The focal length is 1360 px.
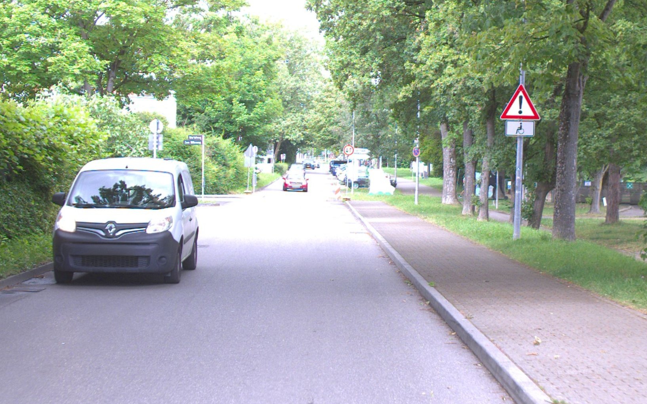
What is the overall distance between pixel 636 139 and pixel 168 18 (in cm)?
2605

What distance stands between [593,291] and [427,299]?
2.08m

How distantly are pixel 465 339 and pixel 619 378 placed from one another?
10.8 feet

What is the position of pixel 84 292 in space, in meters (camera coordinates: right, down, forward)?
(-3.17, 1.19, 18.06)

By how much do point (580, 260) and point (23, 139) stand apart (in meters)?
9.15

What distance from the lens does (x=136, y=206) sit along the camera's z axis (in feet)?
65.2

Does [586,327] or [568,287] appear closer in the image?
[586,327]

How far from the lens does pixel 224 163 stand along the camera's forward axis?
252 feet

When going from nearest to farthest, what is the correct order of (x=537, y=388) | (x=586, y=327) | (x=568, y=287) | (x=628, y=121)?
(x=537, y=388), (x=586, y=327), (x=568, y=287), (x=628, y=121)

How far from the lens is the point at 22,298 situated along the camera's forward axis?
55.6 ft

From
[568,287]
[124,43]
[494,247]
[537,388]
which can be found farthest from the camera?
[124,43]

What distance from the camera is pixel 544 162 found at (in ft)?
126

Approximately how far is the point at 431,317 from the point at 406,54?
2933 centimetres

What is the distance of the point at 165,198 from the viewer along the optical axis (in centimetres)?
2127

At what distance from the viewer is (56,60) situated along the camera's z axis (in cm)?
6030

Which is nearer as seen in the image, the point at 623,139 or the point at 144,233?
the point at 144,233

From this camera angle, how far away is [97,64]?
52.5 m

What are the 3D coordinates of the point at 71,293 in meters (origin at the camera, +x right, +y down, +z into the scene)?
(-3.29, 1.19, 17.81)

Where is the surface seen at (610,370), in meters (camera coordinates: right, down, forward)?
(2.12, 1.24, 10.06)

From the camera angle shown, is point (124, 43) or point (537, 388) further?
point (124, 43)

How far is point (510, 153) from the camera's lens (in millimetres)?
36429

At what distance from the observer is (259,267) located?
23005 mm

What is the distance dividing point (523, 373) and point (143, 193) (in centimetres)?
1264
